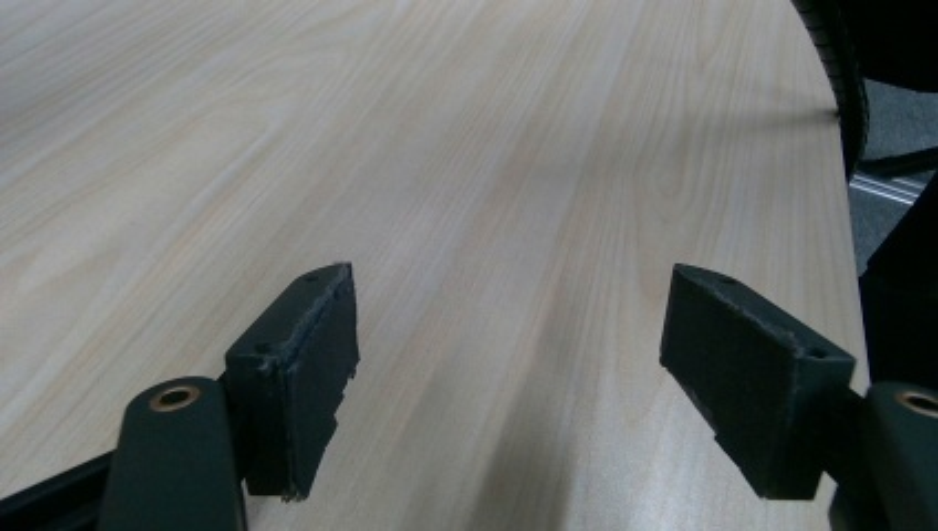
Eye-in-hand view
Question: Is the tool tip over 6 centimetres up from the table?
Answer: No

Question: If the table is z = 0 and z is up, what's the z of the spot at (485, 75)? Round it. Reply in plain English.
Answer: Its height is 0 centimetres.

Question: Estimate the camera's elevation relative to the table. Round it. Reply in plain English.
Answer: The camera is at 13 centimetres.

